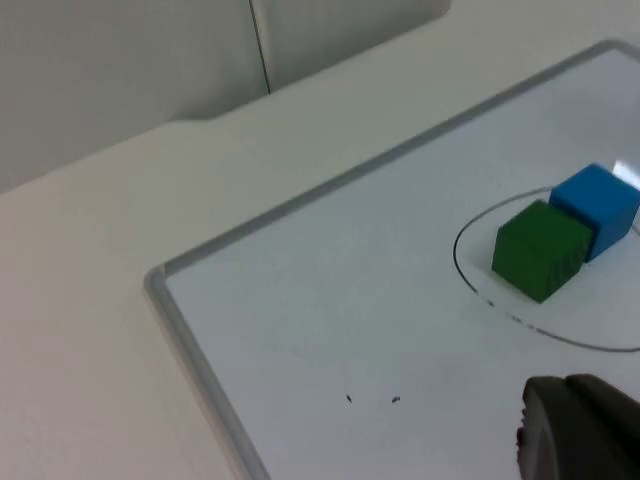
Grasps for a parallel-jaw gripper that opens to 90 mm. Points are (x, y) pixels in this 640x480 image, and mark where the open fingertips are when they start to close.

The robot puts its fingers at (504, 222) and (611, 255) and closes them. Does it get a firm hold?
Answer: No

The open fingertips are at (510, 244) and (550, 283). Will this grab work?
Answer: No

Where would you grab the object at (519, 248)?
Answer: [[491, 240], [574, 287]]

